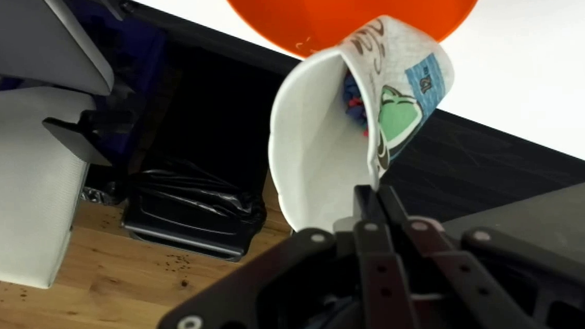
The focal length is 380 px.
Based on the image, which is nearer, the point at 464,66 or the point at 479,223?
the point at 464,66

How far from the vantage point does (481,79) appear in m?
0.410

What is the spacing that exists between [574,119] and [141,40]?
4.742ft

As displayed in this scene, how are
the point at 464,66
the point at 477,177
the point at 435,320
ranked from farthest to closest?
the point at 477,177, the point at 464,66, the point at 435,320

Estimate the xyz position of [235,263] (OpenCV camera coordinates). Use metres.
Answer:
(-0.239, 0.417, 1.621)

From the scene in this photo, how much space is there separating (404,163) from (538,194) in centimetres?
87.5

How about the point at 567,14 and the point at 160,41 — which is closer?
the point at 567,14

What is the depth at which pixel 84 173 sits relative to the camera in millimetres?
1095

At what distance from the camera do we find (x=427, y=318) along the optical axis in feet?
0.286

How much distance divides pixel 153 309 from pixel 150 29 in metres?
1.087

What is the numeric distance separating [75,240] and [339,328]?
166.8 cm

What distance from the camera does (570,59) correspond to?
1.170 ft

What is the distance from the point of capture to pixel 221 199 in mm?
1415

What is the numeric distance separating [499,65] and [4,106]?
1262 millimetres

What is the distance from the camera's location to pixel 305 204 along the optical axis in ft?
0.640

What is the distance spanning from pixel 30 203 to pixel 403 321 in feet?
3.918

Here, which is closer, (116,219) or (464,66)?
(464,66)

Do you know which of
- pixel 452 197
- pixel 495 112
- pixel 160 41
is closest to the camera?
pixel 495 112

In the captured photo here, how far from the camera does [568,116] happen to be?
437 millimetres

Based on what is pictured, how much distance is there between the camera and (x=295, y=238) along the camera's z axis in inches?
4.72

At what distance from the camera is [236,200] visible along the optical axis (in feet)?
4.645

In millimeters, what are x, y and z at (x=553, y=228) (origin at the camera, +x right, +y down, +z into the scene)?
(1795, 438, 2557)

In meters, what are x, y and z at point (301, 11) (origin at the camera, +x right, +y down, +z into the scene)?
(0.008, -0.129, 0.317)
